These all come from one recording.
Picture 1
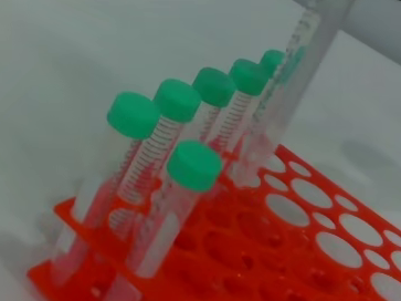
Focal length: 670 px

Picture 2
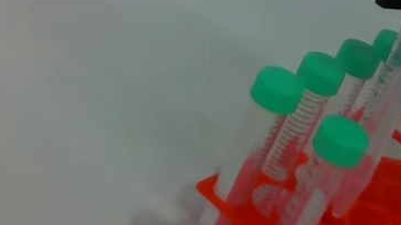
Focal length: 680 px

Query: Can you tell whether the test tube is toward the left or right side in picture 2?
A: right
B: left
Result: A
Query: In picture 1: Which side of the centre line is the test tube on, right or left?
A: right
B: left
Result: B
